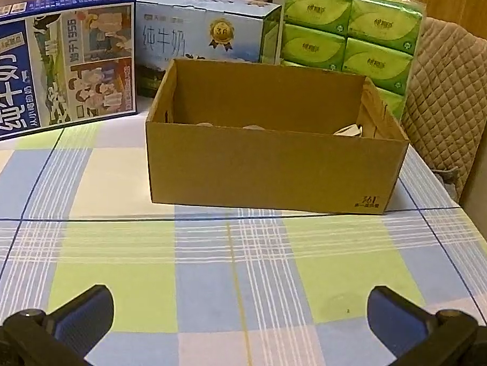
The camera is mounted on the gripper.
What distance separates the dark blue milk carton located at column 58, row 67 from the tablecloth located at column 230, row 271? Give it in centimetres. Roughly is fine. Tell me briefly. Somewhere around 44 cm.
For my lab report, what is the width of the open cardboard box located at column 278, row 169? Give it in centimetres. Roughly is fine. Tell me briefly. Probably around 32 cm.
I want the one farther from the camera, the dark blue milk carton located at column 58, row 67 or the tablecloth located at column 230, row 271. Answer in a sentence. The dark blue milk carton sits farther back.
Which has the larger distance to the camera, the open cardboard box located at column 278, row 169 or the light blue milk carton located at column 205, row 29? Answer in a sentence. That's the light blue milk carton.
